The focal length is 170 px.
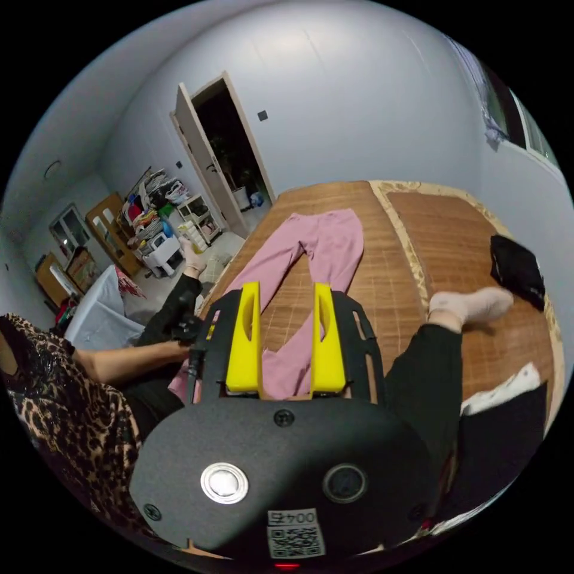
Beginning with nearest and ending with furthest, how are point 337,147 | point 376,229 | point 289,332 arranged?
point 289,332 → point 376,229 → point 337,147

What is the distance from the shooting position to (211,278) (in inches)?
37.96

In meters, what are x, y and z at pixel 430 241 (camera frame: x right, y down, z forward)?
(0.659, -0.223, 0.570)

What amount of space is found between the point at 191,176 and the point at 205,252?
1397 mm

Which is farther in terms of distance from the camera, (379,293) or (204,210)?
(204,210)

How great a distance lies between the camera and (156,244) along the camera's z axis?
225.9cm

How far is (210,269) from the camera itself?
3.372 ft

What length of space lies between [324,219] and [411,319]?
0.690 m

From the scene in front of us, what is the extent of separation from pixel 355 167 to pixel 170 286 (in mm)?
3089

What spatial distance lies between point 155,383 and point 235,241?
7.985ft

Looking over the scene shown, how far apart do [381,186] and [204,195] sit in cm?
272.5

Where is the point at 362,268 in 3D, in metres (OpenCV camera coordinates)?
(0.288, -0.084, 0.590)

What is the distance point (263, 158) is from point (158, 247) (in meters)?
2.148

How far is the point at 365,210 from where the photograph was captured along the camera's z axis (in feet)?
2.828

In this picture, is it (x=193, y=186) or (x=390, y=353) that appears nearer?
(x=390, y=353)

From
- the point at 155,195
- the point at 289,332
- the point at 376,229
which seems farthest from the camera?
the point at 155,195

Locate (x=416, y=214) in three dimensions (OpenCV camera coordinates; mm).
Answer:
(750, -440, 726)

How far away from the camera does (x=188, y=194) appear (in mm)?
2323

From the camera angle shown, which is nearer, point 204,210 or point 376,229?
point 376,229

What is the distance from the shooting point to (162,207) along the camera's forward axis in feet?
7.211

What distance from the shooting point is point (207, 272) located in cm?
101.4

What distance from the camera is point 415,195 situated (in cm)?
86.8

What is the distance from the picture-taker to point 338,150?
142.6 centimetres
